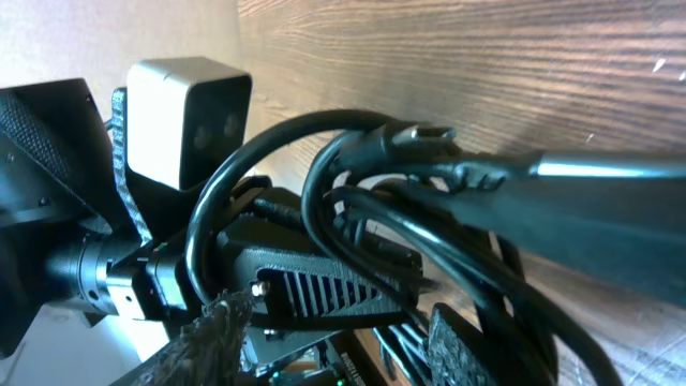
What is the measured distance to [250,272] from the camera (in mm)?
134

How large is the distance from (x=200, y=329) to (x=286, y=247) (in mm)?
63

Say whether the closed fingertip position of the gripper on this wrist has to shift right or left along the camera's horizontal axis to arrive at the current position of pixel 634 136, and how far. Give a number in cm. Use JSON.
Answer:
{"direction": "right", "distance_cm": 9.3}

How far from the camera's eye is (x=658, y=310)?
4.34 inches

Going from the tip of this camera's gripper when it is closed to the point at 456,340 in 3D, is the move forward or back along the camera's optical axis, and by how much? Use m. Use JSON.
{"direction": "back", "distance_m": 0.021}

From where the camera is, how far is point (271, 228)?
0.143 metres

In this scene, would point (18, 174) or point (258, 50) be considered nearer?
point (18, 174)

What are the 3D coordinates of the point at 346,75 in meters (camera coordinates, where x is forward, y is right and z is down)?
(0.285, 0.006, -0.095)

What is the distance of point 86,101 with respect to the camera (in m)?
0.169

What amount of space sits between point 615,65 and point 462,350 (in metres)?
0.104

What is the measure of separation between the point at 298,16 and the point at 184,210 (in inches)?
11.49

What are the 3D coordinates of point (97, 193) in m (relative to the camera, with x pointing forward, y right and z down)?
(0.167, -0.117, 0.001)

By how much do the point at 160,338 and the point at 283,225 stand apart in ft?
0.209

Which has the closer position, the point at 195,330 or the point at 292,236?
the point at 195,330

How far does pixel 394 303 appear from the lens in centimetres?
13.5

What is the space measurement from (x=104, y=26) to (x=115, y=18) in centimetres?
2.3

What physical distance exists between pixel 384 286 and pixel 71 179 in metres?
0.148

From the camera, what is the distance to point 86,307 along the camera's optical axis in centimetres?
17.0

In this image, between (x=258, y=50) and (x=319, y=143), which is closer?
(x=319, y=143)

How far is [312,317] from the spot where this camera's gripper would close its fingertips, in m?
0.052

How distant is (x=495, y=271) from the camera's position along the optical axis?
0.083m

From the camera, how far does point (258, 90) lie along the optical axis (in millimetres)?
610

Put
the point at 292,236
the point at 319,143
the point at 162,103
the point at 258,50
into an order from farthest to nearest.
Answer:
the point at 258,50, the point at 319,143, the point at 292,236, the point at 162,103

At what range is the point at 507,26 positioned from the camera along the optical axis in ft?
0.470

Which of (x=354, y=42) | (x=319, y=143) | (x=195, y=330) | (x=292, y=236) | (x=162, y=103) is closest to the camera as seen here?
(x=195, y=330)

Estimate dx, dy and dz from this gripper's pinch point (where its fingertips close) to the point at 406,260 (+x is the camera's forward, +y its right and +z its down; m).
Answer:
(0.048, 0.027, -0.007)

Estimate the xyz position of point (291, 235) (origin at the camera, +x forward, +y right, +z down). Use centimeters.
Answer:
(14.2, -2.0, 1.8)
